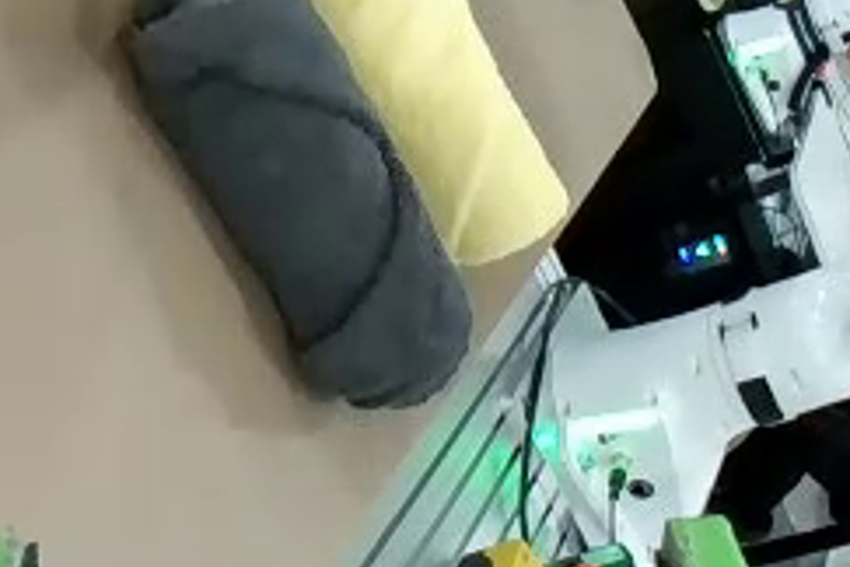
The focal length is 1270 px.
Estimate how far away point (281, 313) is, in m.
0.535
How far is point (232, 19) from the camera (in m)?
0.489
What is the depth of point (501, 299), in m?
0.734
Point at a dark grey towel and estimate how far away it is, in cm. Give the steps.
Pixel: (271, 120)
Edge pixels: (224, 225), (381, 134)
Size in pixels = sqrt((381 - 224)^2 + (225 - 134)^2) = 181 px
Physical size ≈ 7.5 cm
Distance from the camera = focal length * physical size / size in pixels = 1270 * 7.5 / 181 = 52.6 cm
